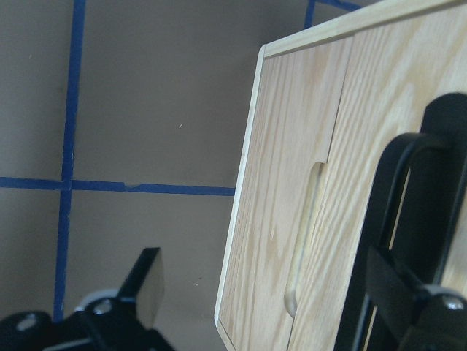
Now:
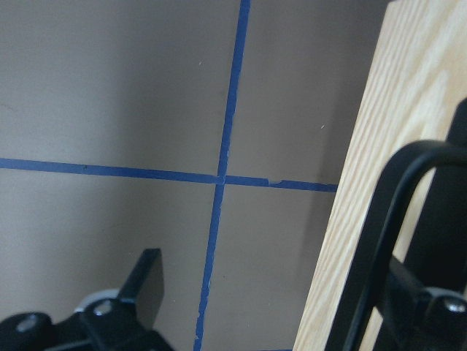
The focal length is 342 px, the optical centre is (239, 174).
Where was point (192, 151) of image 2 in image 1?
[28, 153]
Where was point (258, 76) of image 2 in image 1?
[102, 72]
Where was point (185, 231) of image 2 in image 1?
[27, 246]
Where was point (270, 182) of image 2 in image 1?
[126, 186]
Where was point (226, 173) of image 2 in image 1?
[72, 178]
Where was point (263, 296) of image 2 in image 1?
hidden
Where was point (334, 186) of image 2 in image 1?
[200, 188]
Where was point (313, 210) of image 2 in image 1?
[179, 216]
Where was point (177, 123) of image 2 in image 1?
[7, 122]
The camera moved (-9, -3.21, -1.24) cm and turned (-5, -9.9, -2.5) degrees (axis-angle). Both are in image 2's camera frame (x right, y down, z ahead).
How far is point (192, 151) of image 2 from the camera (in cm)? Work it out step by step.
In image 1: (28, 153)
Lens distortion: small
Corrected for the turn = (28, 153) rotated by (5, 9.9, 2.5) degrees = (102, 118)
Shift in x = 102 − 192 = -90 px
Pixels from centre = 102 − 239 = -137 px
Depth = (focal length × move right − pixels from centre × move ahead) / shift = (342 × (-9) − (-137) × (-1.24)) / (-90) = (-3078 − 169.88) / (-90) = -3247.88 / (-90) = 36.1 cm
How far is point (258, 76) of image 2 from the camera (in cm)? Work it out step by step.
In image 1: (102, 72)
Lens distortion: small
Corrected for the turn = (102, 72) rotated by (5, 9.9, 2.5) degrees = (169, 40)
Shift in x = 169 − 258 = -89 px
Pixels from centre = 169 − 239 = -70 px
Depth = (focal length × move right − pixels from centre × move ahead) / shift = (342 × (-9) − (-70) × (-1.24)) / (-89) = (-3078 − 86.8) / (-89) = -3164.8 / (-89) = 35.6 cm
